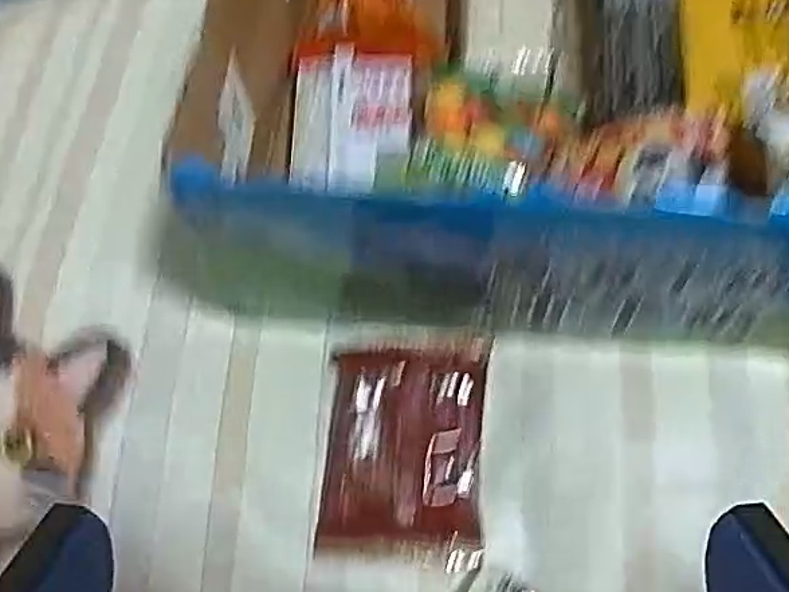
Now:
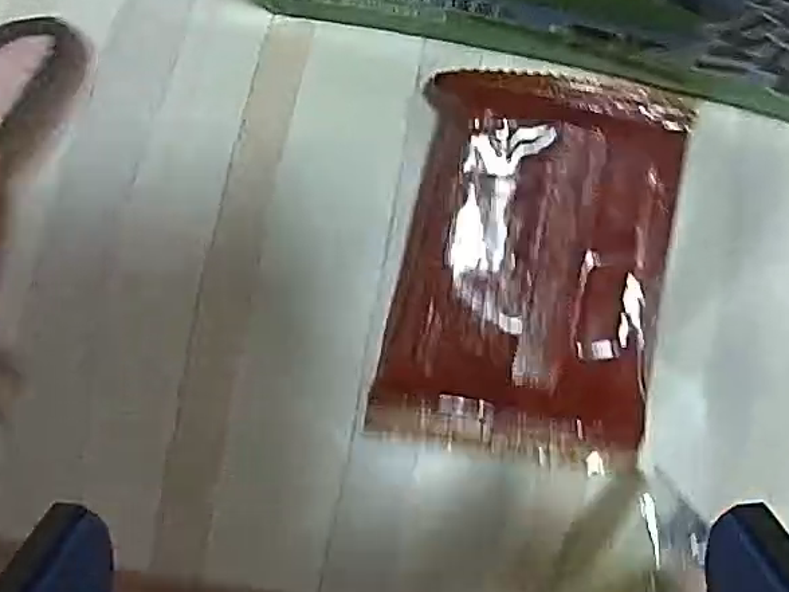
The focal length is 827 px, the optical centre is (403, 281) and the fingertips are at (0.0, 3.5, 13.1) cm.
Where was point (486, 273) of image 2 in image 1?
[372, 462]
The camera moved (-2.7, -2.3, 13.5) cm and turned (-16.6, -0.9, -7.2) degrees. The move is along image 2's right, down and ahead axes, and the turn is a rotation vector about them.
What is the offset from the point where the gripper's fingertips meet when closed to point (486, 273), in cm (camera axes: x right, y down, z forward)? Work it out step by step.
Match in image 1: (372, 462)
Lens distortion: small
With the camera's turn undone = (372, 462) rotated by (16.6, 0.9, 7.2) degrees = (378, 216)
Shift in x = 378 - 486 = -108 px
Pixels from centre = 378 - 403 = -25 px
Depth = (focal length × move right - pixels from centre × move ahead) / shift = (827 × (-2.7) - (-25) × 13.5) / (-108) = (-2232.9 - (-337.5)) / (-108) = -1895.4 / (-108) = 17.6 cm
Right of the camera = (x - centre x) × depth / focal length = (486 - 403) × 17.6 / 827 = 1.8 cm
Down from the camera = (y - centre y) × depth / focal length = (273 - 281) × 17.6 / 827 = -0.2 cm
Offset = (right, down, depth) - fingertips = (1.8, -0.2, 17.6) - (0.0, 3.5, 13.1) = (1.8, -3.7, 4.5) cm
If I closed now, would that point be between the fingertips? no
